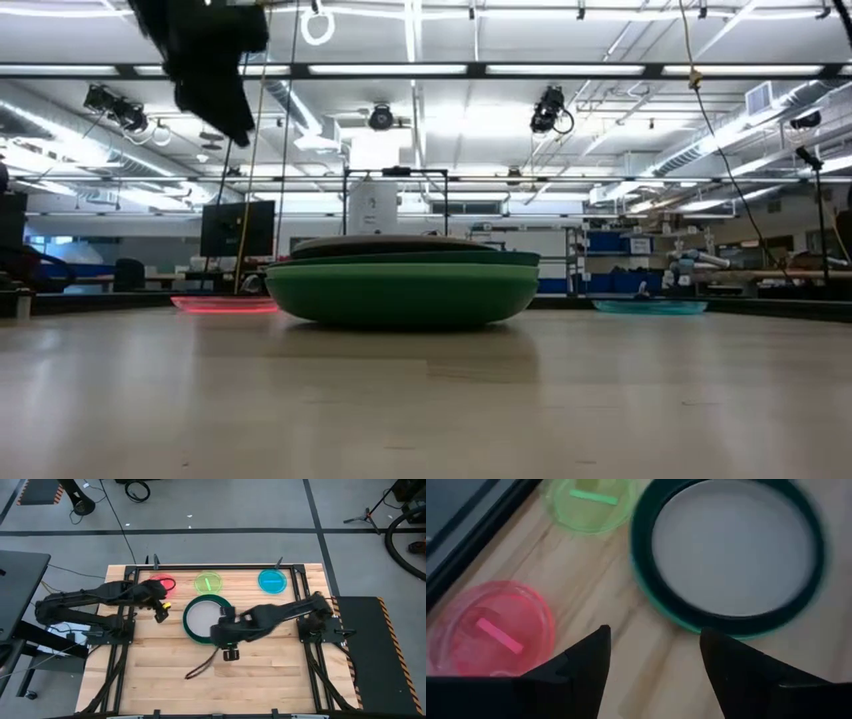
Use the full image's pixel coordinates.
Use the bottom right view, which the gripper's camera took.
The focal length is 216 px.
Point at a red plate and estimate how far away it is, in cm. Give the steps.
Pixel: (489, 629)
Edges: (434, 628), (553, 628)
Size in pixels = 553 - 434 = 119 px
Physical size ≈ 15.5 cm
Depth = focal length × physical size / size in pixels = 216 × 15.5 / 119 = 28.1 cm
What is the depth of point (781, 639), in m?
0.292
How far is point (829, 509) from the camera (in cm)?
34.8
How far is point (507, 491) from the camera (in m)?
0.326
